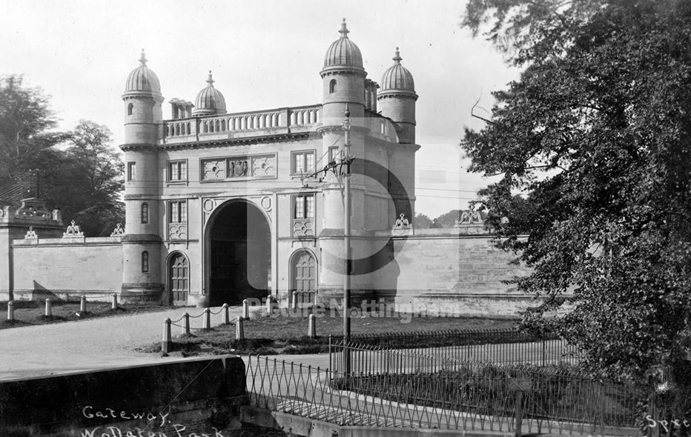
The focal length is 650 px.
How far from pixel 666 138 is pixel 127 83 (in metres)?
31.4

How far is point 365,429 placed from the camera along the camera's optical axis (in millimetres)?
10456

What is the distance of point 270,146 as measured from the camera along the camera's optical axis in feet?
108

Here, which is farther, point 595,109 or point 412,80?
point 412,80

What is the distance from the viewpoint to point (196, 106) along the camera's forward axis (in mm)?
42728

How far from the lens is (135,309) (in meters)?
32.3

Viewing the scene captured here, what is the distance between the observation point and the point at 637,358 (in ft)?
32.6

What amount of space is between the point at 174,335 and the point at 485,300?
14165mm

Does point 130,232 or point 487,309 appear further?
point 130,232

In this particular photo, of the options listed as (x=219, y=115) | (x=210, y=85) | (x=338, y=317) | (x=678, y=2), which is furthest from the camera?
(x=210, y=85)

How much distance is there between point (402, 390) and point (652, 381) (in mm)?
5142

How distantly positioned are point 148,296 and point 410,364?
2108 cm

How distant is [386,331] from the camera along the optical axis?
23.4m

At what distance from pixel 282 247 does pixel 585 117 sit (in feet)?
74.1

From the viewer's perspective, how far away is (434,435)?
10100 mm

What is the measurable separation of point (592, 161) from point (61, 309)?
28.0 m

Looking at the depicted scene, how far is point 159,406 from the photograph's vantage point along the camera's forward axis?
35.6 feet

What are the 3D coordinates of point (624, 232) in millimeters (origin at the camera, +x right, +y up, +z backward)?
(4536, -235, -10566)

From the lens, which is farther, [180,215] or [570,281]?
[180,215]

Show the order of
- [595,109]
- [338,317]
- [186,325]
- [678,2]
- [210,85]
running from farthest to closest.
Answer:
[210,85], [338,317], [186,325], [595,109], [678,2]

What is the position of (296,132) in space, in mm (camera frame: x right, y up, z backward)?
(-2372, 4222, -31979)

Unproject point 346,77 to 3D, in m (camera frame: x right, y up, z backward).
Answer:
(0.05, 6.45, -29.86)

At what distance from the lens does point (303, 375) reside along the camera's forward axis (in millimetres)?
15791
